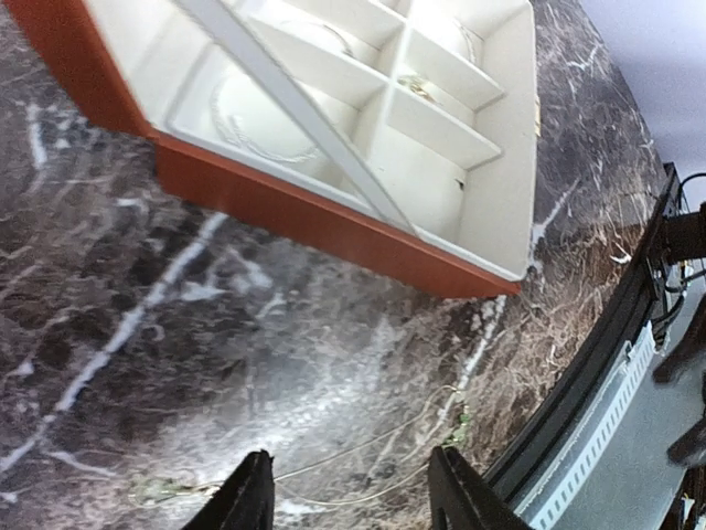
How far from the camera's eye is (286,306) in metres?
0.183

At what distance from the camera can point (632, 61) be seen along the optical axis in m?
0.430

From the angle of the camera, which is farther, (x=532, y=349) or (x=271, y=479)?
(x=532, y=349)

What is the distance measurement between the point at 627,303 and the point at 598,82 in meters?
0.279

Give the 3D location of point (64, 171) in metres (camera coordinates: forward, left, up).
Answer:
(0.144, 0.135, 0.046)

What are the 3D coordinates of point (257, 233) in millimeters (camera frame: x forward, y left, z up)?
(181, 42, 16)

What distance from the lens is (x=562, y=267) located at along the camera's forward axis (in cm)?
27.6

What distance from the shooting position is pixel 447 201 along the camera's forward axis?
0.740ft

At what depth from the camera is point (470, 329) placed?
228mm

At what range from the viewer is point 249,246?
7.06 inches

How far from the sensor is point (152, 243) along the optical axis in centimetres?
16.0

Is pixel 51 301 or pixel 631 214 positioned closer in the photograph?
pixel 51 301

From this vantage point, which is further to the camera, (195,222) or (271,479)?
(195,222)

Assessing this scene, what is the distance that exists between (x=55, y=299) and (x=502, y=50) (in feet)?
1.053

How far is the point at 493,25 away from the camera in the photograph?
0.809 ft

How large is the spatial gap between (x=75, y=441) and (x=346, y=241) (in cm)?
16.1
